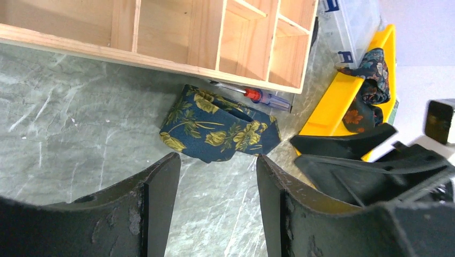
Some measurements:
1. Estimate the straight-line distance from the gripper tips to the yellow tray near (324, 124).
Distance from the fingertips to the yellow tray near (324, 124): 31.8 cm.
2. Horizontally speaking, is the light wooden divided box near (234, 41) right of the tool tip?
yes
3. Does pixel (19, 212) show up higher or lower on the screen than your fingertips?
Pixel (19, 212) is lower in the photo.
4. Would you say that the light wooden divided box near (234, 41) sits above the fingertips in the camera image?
Yes.
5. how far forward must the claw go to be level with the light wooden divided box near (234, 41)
Only counting the approach direction, the light wooden divided box near (234, 41) is forward of the fingertip plane by 18.5 cm.
